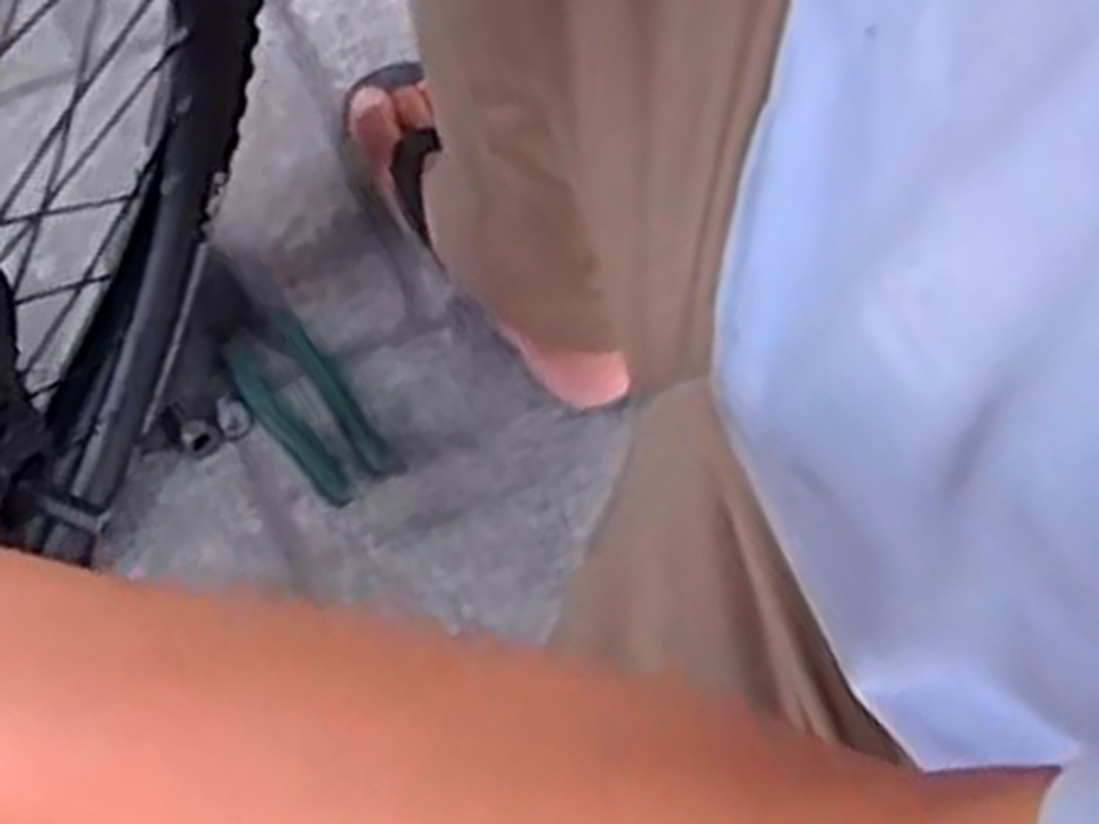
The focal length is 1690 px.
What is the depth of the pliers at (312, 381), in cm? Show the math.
Opposite edges: (210, 261), (391, 473)
Physical size across the line of sight ~ 16.5 cm
Size in pixels = sqrt((391 - 210)**2 + (473 - 261)**2) = 279 px
Distance = focal length * physical size / size in pixels = 1690 * 16.5 / 279 = 99.9 cm
